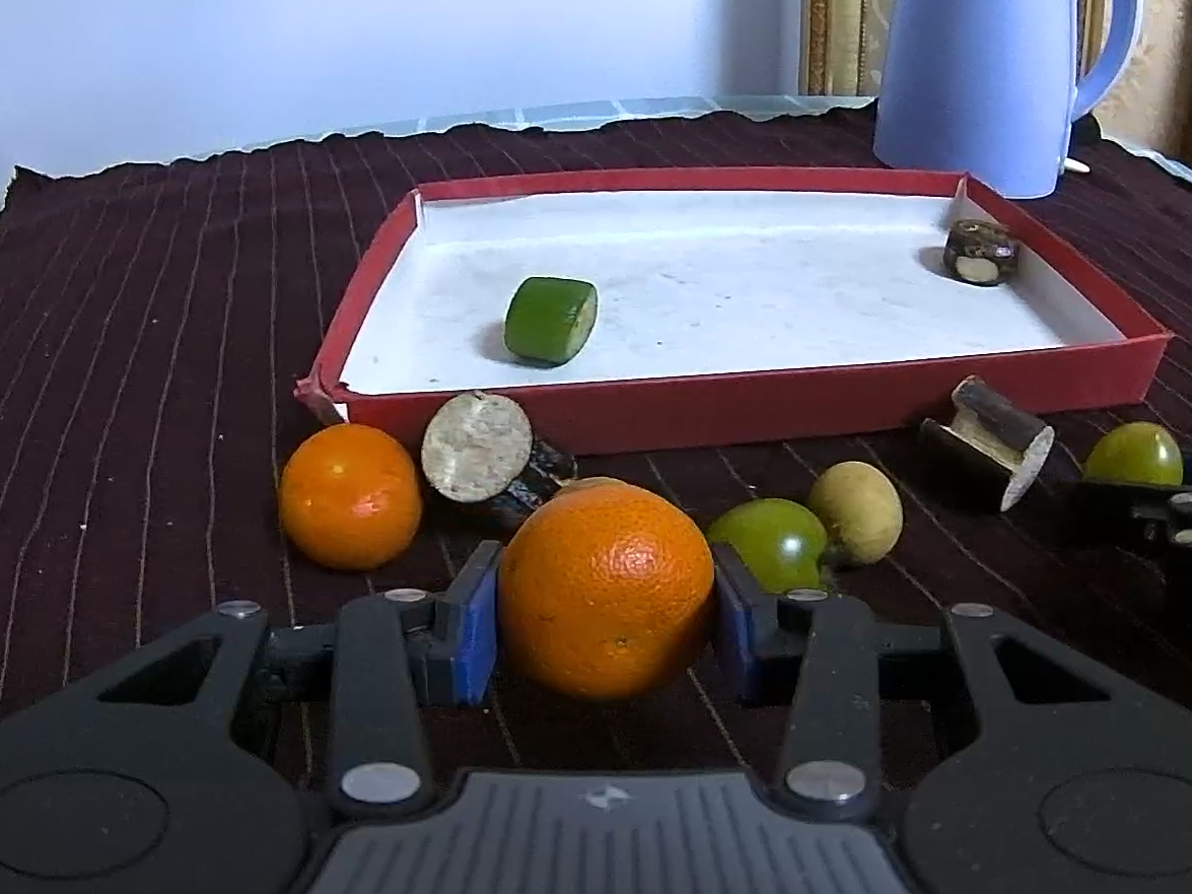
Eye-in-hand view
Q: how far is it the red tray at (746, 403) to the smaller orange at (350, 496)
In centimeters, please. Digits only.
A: 12.5
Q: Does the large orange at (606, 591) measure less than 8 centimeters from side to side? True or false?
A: True.
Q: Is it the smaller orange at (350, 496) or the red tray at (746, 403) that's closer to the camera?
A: smaller orange
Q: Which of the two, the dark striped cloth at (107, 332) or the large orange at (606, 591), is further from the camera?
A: dark striped cloth
